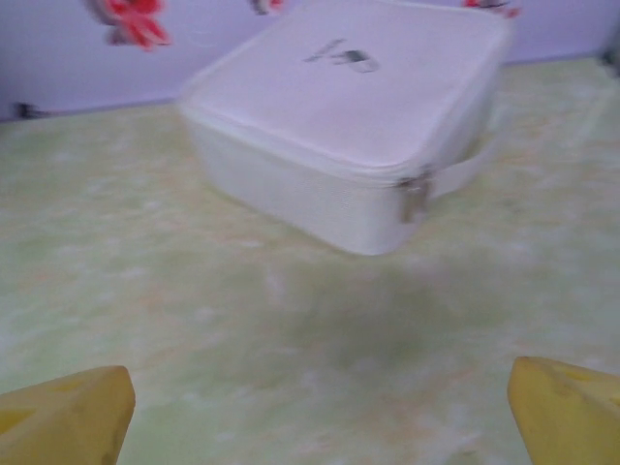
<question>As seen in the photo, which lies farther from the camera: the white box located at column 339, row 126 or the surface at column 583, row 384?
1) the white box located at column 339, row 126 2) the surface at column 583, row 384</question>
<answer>1</answer>
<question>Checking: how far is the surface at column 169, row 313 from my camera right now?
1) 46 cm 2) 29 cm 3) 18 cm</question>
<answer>2</answer>
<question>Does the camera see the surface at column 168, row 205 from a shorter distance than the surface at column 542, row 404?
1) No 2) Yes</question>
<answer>1</answer>
